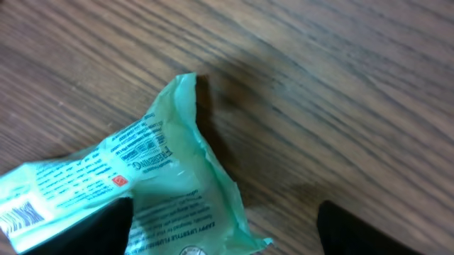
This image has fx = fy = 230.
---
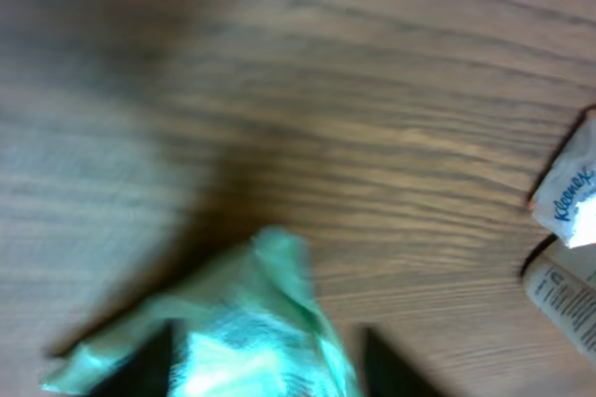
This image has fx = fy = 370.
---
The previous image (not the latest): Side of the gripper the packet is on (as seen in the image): left
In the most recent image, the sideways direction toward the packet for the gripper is right.
